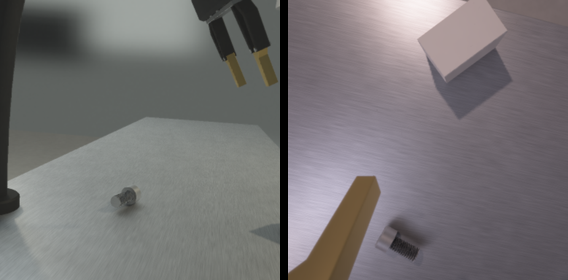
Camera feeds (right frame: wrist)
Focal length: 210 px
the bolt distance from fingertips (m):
0.274
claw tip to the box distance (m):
0.180
